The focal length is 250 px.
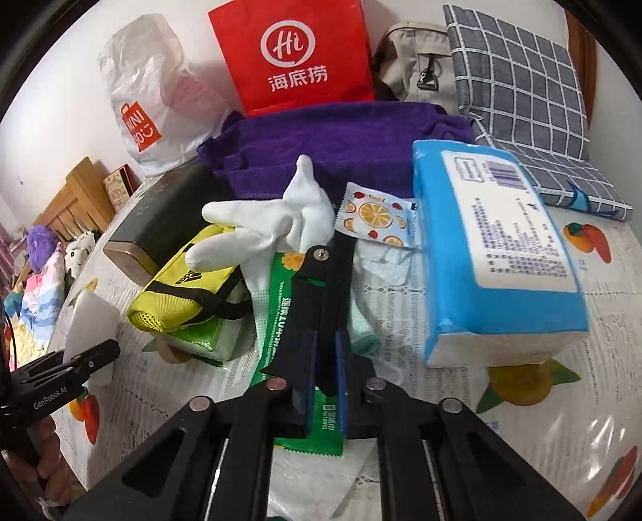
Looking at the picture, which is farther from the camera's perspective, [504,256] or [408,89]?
[408,89]

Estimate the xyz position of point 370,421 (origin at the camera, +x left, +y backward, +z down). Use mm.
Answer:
(-13, -62, 44)

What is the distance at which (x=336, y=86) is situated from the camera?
30.2 centimetres

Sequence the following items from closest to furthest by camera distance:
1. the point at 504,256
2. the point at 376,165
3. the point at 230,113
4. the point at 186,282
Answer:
the point at 504,256, the point at 186,282, the point at 376,165, the point at 230,113

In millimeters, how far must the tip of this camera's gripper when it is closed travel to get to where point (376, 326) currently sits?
34

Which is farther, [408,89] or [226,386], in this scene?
[408,89]

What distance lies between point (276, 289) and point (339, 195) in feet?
0.371

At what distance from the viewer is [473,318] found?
8.2 cm

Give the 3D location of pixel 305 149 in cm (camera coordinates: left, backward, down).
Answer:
(2.7, -29.8, -16.4)

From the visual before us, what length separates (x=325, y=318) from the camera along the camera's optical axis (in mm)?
137

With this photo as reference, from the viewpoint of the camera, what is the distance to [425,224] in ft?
0.447

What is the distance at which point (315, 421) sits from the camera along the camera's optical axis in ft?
0.352

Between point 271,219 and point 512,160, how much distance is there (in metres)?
0.189

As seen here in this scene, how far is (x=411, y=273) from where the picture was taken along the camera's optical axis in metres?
0.164

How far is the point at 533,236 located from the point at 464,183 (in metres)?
0.053

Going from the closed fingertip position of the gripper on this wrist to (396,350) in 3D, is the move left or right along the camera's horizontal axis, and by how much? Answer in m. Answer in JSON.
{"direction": "right", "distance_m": 0.040}

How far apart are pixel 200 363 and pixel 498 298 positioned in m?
0.181

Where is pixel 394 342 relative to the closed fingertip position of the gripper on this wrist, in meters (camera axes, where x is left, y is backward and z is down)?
(-0.039, -0.008, 0.005)

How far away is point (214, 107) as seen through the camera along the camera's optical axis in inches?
13.14

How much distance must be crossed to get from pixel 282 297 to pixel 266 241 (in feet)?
0.139

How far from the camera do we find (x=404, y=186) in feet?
0.670

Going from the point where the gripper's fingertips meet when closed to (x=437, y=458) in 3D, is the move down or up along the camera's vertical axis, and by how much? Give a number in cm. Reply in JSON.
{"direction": "down", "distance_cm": 1.7}

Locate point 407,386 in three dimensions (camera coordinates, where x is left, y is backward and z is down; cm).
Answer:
(-4.4, -12.0, 6.2)

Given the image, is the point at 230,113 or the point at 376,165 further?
the point at 230,113

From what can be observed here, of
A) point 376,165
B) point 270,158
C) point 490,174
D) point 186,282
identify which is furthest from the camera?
point 270,158

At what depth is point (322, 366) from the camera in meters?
0.119

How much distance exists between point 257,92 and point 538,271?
441 mm
